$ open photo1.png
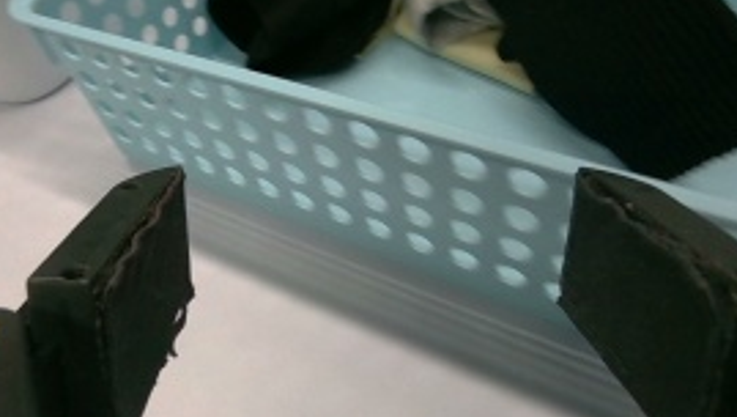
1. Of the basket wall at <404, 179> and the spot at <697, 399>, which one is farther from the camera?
The basket wall at <404, 179>
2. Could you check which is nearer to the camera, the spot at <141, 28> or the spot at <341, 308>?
The spot at <341, 308>
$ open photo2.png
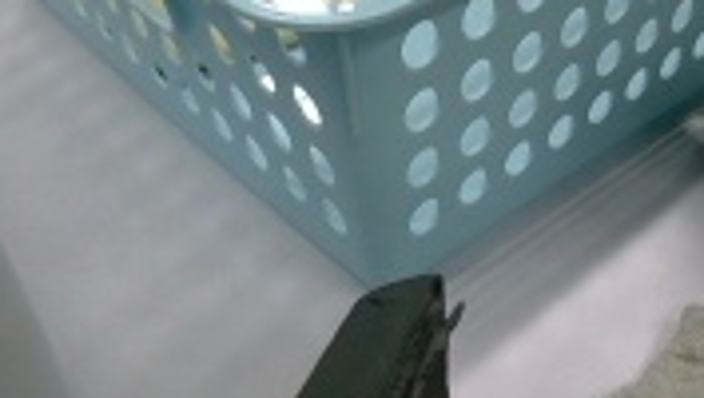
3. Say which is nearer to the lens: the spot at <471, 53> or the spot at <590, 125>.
The spot at <471, 53>
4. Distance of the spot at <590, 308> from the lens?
202 millimetres
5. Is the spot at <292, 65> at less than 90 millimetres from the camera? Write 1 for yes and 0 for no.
0
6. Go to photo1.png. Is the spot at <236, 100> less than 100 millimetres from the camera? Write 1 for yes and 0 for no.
0
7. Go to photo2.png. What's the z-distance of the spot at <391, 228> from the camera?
193 millimetres
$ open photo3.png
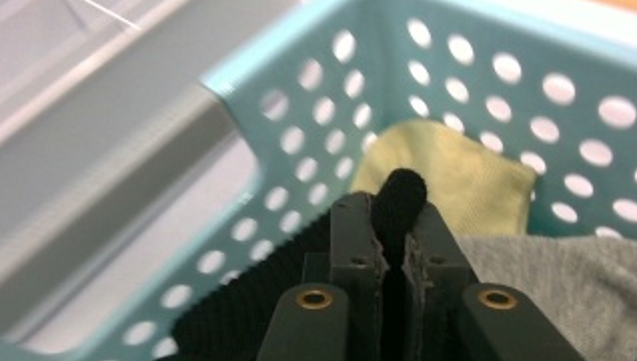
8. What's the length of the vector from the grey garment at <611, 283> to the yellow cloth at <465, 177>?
60 millimetres
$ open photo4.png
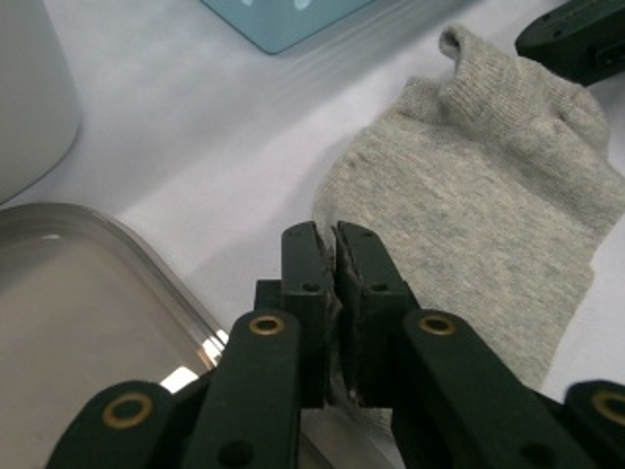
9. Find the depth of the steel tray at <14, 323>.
103 millimetres
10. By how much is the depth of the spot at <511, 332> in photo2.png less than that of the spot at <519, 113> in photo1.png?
59 millimetres
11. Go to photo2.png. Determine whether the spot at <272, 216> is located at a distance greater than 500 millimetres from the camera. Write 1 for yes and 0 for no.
0
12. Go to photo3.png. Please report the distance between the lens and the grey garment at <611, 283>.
89 millimetres
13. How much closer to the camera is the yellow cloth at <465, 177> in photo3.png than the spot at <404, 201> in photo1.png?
39 millimetres
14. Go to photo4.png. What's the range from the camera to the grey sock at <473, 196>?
123 millimetres
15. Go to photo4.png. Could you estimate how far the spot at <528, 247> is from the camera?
118 millimetres
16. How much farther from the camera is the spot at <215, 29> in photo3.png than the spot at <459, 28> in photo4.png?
37 millimetres
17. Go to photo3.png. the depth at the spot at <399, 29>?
139 millimetres
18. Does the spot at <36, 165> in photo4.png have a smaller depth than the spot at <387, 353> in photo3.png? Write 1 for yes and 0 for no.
0
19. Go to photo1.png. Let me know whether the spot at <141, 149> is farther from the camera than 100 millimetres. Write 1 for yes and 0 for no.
1
